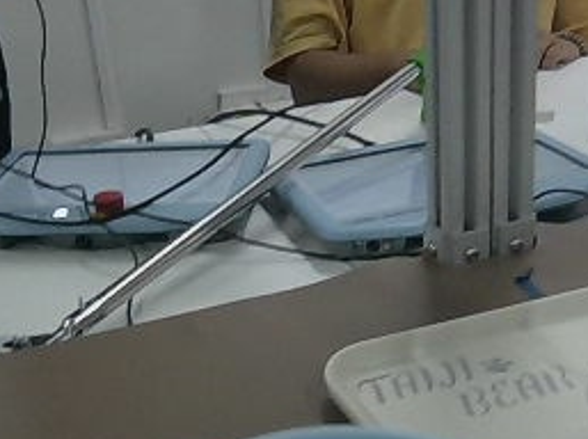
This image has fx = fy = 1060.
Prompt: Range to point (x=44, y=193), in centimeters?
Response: The camera is 114.5 cm from point (x=44, y=193).

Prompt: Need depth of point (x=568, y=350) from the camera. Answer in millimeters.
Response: 612 mm.

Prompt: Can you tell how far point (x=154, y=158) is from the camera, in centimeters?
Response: I'd estimate 121.4 cm.

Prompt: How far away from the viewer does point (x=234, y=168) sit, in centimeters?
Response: Its depth is about 116.3 cm.

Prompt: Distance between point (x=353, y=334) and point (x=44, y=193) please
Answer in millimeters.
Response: About 581 mm.

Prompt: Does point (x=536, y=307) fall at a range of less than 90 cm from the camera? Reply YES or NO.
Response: YES

